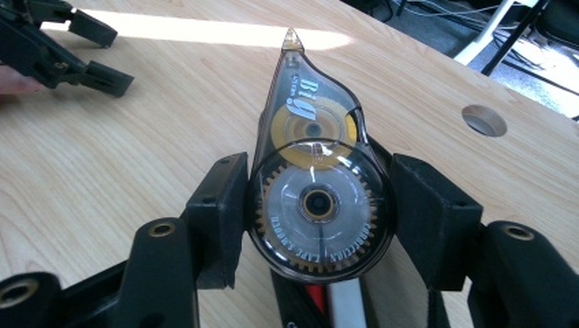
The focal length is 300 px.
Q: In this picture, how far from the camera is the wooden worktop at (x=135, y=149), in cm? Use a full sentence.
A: The depth of the wooden worktop at (x=135, y=149) is 25.8 cm.
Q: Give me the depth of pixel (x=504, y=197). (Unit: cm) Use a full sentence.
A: Pixel (x=504, y=197) has a depth from the camera of 27.0 cm.
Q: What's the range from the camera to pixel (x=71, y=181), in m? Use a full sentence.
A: Along the camera's viewing axis, pixel (x=71, y=181) is 0.234 m out.
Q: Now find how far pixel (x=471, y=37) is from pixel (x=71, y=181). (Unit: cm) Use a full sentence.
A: The estimated distance from pixel (x=471, y=37) to pixel (x=71, y=181) is 198.4 cm.
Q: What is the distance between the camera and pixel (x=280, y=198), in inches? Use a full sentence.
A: The distance between the lens and pixel (x=280, y=198) is 3.5 in.
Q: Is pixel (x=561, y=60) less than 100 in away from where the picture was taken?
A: Yes.
